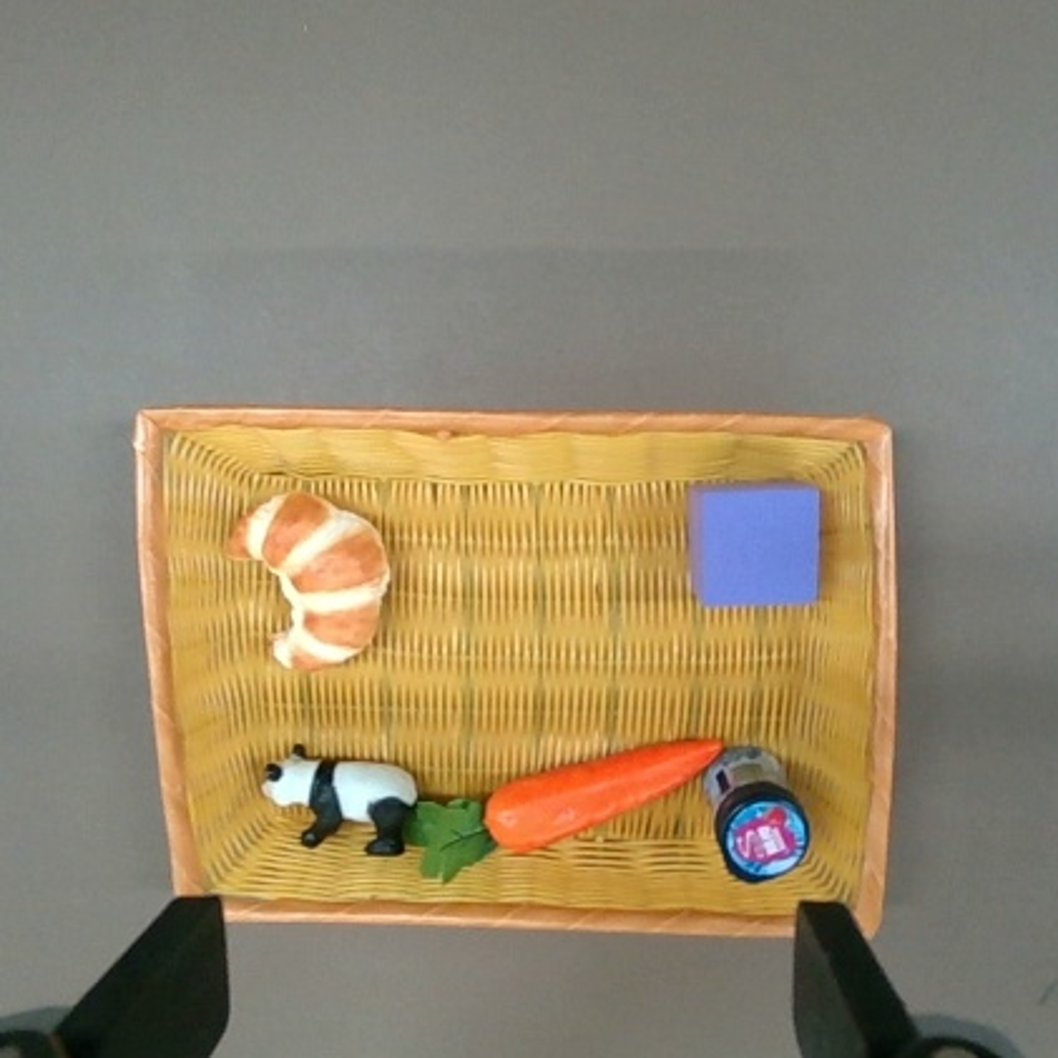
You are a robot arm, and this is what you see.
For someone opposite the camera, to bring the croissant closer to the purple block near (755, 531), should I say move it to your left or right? Left
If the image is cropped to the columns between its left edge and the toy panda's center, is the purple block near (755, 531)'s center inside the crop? No
